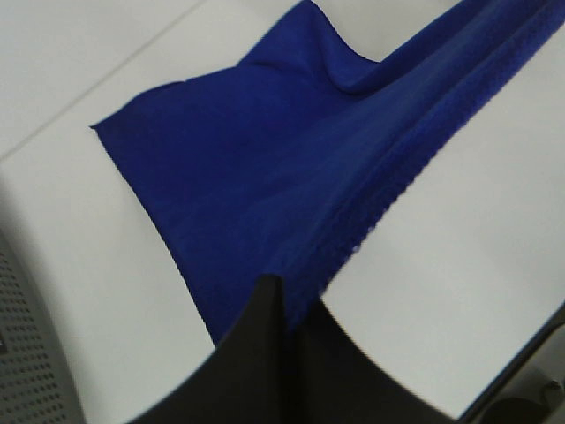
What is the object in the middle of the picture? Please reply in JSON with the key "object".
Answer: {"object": "blue cloth"}
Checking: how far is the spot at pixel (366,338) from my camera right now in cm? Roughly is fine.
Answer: approx. 45 cm
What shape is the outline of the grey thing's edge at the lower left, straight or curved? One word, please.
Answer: Curved
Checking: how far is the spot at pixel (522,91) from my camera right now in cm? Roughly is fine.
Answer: approx. 49 cm
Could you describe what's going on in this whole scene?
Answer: A deep blue cloth is spread over a pale, flat surface, with one part of it stretching up to the top right corner. A dark, blurry gripper reaches in from the bottom of the view. Part of a grey object with small holes shows at the left edge, and something dark and shiny is in the bottom right corner.
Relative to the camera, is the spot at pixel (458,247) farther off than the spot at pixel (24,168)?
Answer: no
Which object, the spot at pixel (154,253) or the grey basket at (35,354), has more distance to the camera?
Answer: the spot at pixel (154,253)
